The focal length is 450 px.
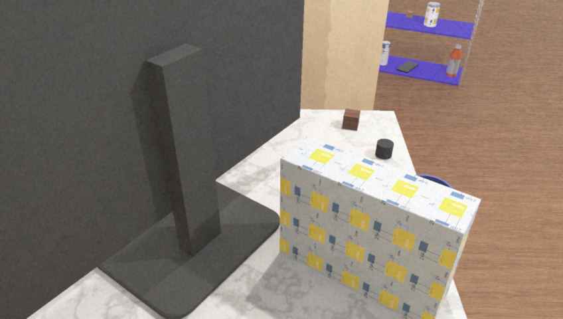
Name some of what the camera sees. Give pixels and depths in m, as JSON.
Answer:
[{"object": "cube", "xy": [351, 119], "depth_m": 0.851}, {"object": "cap", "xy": [384, 149], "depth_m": 0.775}, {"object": "box", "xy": [372, 226], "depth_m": 0.488}, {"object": "monitor", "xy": [137, 142], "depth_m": 0.476}]

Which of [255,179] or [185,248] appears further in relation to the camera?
[255,179]

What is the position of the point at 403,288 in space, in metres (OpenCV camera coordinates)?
(0.138, 0.146, 0.508)

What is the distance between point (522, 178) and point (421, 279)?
1.53 metres

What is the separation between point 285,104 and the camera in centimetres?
69.7

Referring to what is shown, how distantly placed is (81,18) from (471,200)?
0.41 m

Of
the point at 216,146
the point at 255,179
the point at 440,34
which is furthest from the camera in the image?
the point at 440,34

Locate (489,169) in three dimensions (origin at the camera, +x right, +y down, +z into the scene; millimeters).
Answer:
(848, 42, 1828)

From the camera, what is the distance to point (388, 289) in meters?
0.52

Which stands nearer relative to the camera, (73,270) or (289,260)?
(73,270)

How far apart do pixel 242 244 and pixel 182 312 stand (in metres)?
0.12

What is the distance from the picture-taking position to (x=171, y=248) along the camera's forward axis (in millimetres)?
604

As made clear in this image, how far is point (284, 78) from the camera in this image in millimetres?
669

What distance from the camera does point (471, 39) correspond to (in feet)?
7.43

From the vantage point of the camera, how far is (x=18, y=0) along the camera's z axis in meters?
0.33

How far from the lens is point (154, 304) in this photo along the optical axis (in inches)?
20.97

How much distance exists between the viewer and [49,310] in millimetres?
536

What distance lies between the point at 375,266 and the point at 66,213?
33.5 centimetres
